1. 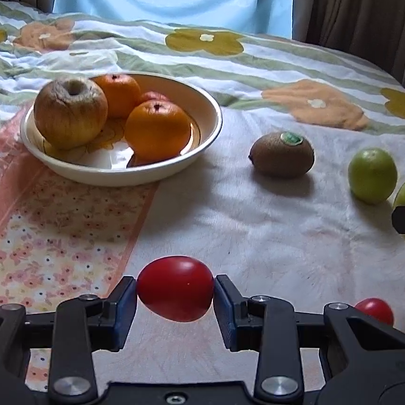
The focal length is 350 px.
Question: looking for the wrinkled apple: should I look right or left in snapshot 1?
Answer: left

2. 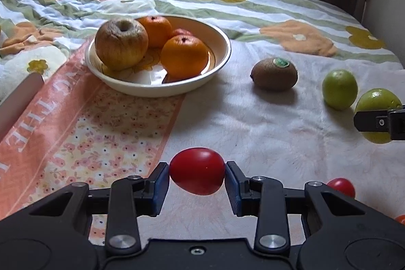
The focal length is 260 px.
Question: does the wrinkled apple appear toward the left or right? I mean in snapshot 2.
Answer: left

